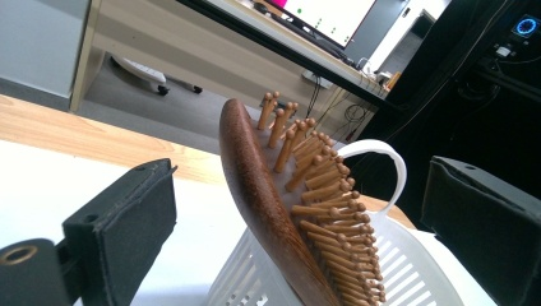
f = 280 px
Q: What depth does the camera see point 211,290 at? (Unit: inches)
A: 7.6 in.
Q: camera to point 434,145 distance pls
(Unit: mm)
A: 1385 mm.
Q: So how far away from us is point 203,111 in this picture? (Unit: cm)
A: 187.9 cm.
